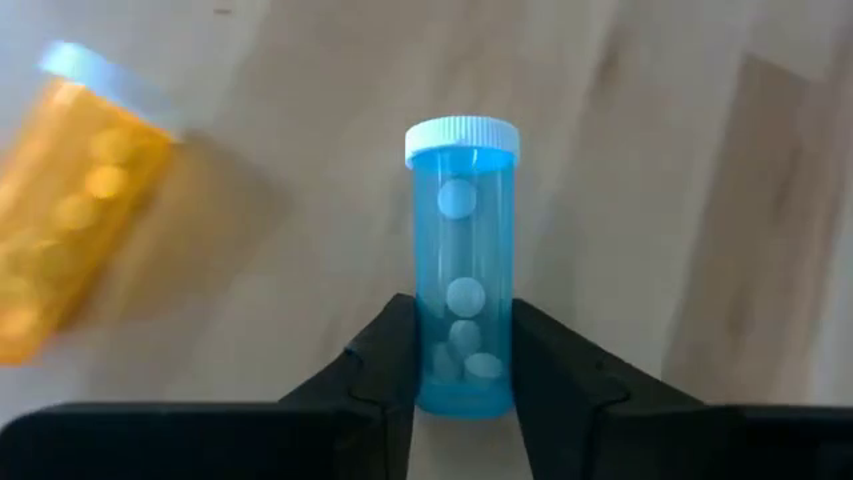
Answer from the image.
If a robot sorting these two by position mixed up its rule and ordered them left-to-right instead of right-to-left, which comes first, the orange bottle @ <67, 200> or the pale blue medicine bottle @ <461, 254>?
The orange bottle

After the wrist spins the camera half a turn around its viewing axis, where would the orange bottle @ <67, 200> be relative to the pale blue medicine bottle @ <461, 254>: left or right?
Right

